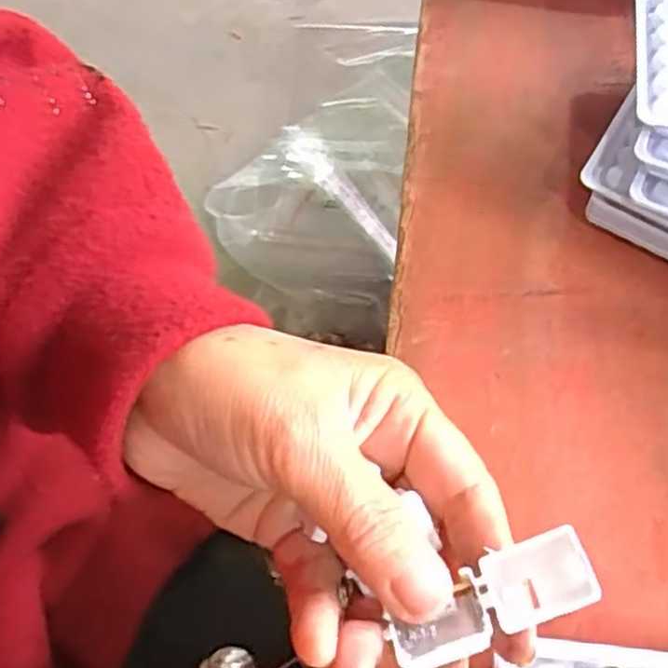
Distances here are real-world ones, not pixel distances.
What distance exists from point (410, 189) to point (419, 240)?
0.025 metres

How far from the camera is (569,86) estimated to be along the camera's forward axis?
33.1 cm

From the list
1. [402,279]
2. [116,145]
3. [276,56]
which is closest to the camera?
[116,145]

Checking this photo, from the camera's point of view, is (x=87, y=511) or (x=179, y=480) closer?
(x=179, y=480)

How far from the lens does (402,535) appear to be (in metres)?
0.199

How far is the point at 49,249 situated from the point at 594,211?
0.206 m

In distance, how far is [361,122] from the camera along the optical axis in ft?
2.613

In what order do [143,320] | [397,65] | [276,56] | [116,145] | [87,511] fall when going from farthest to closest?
1. [276,56]
2. [397,65]
3. [87,511]
4. [116,145]
5. [143,320]

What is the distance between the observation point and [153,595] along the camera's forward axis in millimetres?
355

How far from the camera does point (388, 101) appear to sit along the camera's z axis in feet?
2.589

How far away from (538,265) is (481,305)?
0.031 m

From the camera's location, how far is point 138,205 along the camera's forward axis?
0.243 m

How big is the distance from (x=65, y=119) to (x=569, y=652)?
0.252 m

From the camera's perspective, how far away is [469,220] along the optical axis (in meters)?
0.316

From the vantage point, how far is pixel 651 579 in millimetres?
254

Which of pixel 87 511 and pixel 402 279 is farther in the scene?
pixel 87 511

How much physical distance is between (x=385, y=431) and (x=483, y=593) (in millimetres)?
53

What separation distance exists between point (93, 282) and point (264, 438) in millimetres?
75

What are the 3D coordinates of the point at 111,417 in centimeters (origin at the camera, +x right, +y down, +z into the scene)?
(-6.3, 2.3, 22.2)

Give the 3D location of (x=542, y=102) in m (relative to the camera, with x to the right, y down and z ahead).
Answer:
(0.098, -0.109, 0.328)

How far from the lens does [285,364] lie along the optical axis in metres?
0.221

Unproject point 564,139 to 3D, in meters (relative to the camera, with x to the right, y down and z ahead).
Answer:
(0.106, -0.090, 0.322)

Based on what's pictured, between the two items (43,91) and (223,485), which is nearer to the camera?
(223,485)
